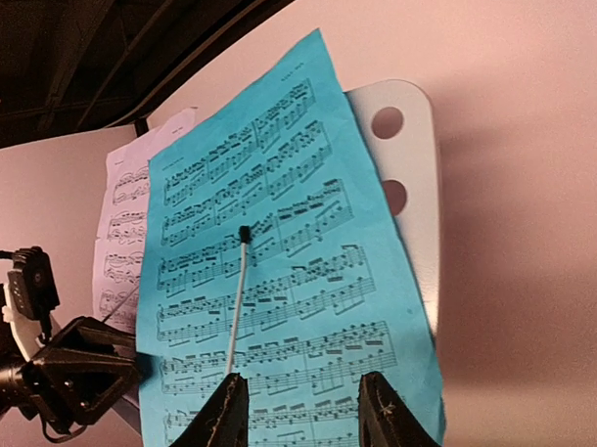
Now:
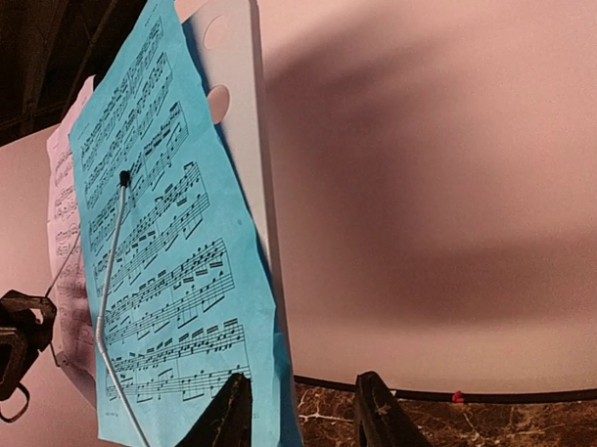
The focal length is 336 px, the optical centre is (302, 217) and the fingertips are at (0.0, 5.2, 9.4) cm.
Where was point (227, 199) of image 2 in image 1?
[398, 288]
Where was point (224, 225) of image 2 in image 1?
[390, 310]
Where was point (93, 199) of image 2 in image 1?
[176, 237]
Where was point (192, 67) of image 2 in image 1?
[362, 150]
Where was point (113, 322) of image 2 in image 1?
[185, 372]
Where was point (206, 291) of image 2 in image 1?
[359, 365]
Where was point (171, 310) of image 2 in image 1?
[302, 376]
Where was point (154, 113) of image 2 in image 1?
[296, 179]
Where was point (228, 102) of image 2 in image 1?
[405, 198]
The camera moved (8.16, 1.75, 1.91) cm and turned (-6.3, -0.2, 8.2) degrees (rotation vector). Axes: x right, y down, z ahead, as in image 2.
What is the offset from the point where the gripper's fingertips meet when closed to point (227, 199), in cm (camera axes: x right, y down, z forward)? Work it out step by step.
Match in image 1: (398, 288)
Lens distortion: small
Corrected for the turn = (398, 288) rotated by (6.3, 0.2, -8.2) degrees = (404, 236)
Disparity in x = 404 − 227 = 177 px
Pixels from centre = 404 − 302 = 102 px
Depth = (focal length × move right − pixels from centre × move ahead) ÷ disparity = (336 × 8.16 − 102 × 1.91) ÷ 177 = (2741.76 − 194.82) ÷ 177 = 2546.94 ÷ 177 = 14.4 cm
Right of the camera = (x − centre x) × depth ÷ focal length = (227 − 302) × 14.4 ÷ 336 = -3.2 cm
Down from the camera = (y − centre y) × depth ÷ focal length = (199 − 217) × 14.4 ÷ 336 = -0.8 cm
From the fingertips = (right, down, depth) − fingertips = (-3.2, -0.8, 14.4) − (0.0, 5.2, 9.4) = (-3.2, -6.0, 5.0) cm
Would the fingertips close on that exact spot? no
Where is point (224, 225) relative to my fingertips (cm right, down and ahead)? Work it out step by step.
Match in image 1: (390, 310)
Lens distortion: small
Corrected for the turn = (390, 310) rotated by (6.3, 0.2, -8.2) degrees = (399, 258)
Disparity in x = 399 − 224 = 175 px
Pixels from centre = 399 − 302 = 97 px
Depth = (focal length × move right − pixels from centre × move ahead) ÷ disparity = (336 × 8.16 − 97 × 1.91) ÷ 175 = (2741.76 − 185.27) ÷ 175 = 2556.49 ÷ 175 = 14.6 cm
Right of the camera = (x − centre x) × depth ÷ focal length = (224 − 302) × 14.6 ÷ 336 = -3.4 cm
Down from the camera = (y − centre y) × depth ÷ focal length = (225 − 217) × 14.6 ÷ 336 = 0.3 cm
From the fingertips = (right, down, depth) − fingertips = (-3.4, 0.3, 14.6) − (0.0, 5.2, 9.4) = (-3.4, -4.9, 5.2) cm
Would the fingertips close on that exact spot? no
